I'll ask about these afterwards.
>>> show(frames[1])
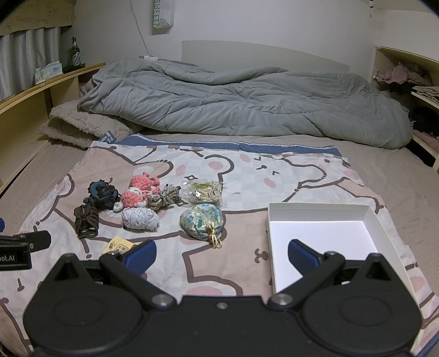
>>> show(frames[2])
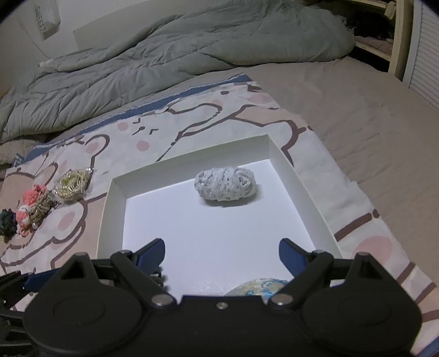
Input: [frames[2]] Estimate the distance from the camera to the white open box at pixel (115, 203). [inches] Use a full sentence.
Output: The depth at the white open box at pixel (115, 203) is 11.5 inches.
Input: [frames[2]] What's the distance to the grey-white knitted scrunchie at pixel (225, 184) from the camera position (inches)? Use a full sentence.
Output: Looking through the camera, the grey-white knitted scrunchie at pixel (225, 184) is about 10.5 inches away.
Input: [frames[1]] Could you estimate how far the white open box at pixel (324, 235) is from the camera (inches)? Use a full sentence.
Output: The depth of the white open box at pixel (324, 235) is 15.9 inches.
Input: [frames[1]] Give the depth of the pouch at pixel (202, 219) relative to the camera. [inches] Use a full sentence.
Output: The camera sees the pouch at pixel (202, 219) at a depth of 15.8 inches.
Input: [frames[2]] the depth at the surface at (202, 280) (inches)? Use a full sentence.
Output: The picture puts the surface at (202, 280) at a depth of 9.0 inches.
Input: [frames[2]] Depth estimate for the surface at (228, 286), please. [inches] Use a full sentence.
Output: Measured from the camera, the surface at (228, 286) is 8.6 inches away.
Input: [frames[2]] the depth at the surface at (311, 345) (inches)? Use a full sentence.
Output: From where the picture was taken, the surface at (311, 345) is about 1.4 inches away.
